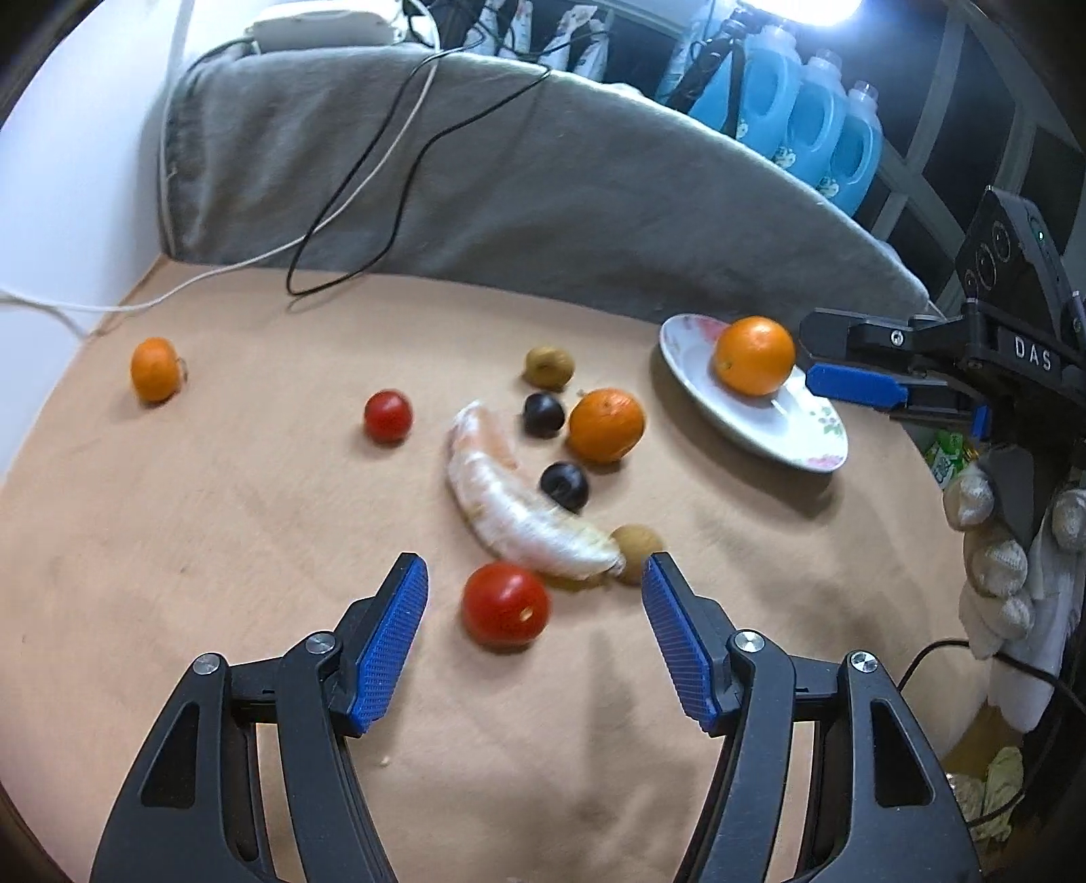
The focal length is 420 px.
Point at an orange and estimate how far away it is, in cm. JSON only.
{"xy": [755, 350], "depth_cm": 28.0}
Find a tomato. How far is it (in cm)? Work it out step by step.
Pixel: (507, 602)
Edge pixels: (461, 605), (550, 605)
Size in pixels = 550 − 461 = 89 px
True size ≈ 3.0 cm
Distance from the camera = focal length × true size / size in pixels = 420 × 3.0 / 89 = 14.2 cm
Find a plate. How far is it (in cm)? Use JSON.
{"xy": [793, 427], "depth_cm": 30.1}
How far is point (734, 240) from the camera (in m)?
0.301
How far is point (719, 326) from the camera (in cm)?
34.2
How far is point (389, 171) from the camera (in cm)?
24.4
